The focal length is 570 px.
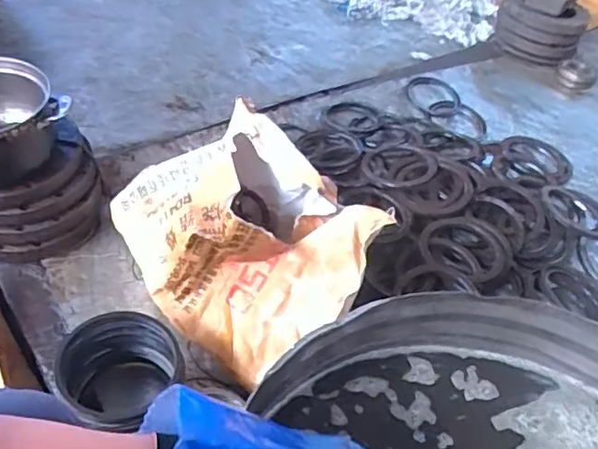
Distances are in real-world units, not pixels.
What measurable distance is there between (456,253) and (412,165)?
0.197 m

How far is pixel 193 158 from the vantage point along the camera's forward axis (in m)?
0.929

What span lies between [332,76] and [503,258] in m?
0.684

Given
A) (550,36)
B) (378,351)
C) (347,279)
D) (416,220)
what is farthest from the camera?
(550,36)

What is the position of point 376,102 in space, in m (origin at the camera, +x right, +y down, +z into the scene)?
(0.171, -0.270, 1.275)

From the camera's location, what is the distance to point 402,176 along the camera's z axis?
1082 millimetres

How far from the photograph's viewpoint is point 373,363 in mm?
619

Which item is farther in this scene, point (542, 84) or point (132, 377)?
point (542, 84)

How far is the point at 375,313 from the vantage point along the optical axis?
1.846ft

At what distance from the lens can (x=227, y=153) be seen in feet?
2.900

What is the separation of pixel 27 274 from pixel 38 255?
0.118ft

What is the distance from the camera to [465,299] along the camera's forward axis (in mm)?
580

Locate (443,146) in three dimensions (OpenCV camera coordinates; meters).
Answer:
(0.306, -0.166, 1.233)

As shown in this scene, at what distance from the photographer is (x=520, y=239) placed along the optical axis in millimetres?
1018

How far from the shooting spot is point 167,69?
4.584 ft

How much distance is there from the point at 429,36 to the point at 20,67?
1040 millimetres

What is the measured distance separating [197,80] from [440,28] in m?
0.660

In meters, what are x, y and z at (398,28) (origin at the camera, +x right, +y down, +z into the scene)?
(0.265, -0.520, 1.539)

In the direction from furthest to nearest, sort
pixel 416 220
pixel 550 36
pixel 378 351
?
pixel 550 36, pixel 416 220, pixel 378 351

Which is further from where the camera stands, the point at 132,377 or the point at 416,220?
the point at 416,220

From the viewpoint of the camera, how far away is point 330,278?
84.5 centimetres

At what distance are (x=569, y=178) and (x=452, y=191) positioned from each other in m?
0.317
